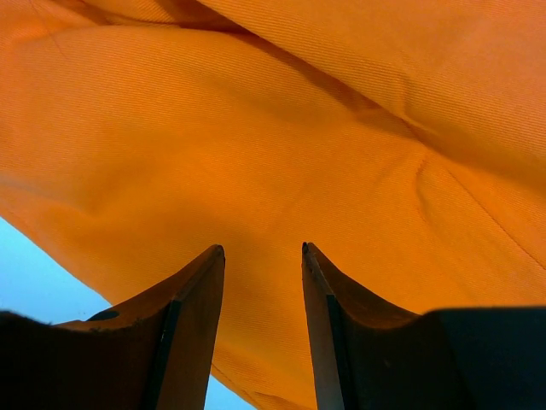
> How should I move, left or right, to get my gripper in line with the cloth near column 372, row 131?
right
> How far forward must the end effector still travel before its fingertips draw even with the cloth (metres)?
0.093 m
